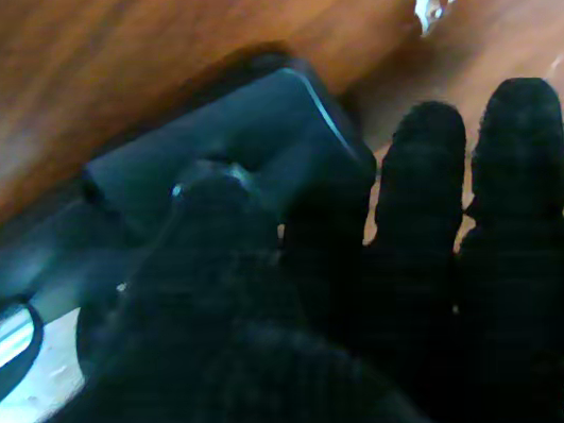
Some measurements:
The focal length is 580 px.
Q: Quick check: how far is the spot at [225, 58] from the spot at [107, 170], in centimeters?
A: About 3.9 centimeters.
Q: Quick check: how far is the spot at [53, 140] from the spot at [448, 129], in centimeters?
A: About 9.0 centimeters.
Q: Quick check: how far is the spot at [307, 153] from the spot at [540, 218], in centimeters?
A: About 5.3 centimeters.
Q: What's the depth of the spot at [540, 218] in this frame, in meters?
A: About 0.115 meters.
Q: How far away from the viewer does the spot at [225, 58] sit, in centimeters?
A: About 12.4 centimeters.
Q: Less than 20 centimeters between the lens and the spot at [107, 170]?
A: Yes.
